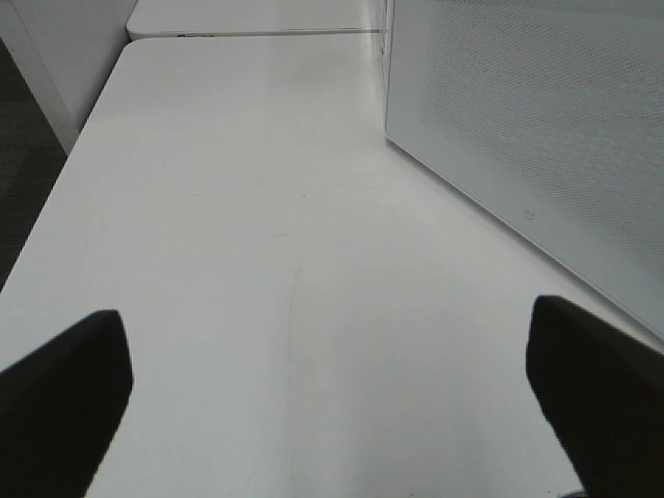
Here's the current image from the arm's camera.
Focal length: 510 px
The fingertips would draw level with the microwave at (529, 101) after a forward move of 9.6 in.
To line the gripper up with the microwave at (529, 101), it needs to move 5.3 in to the right.
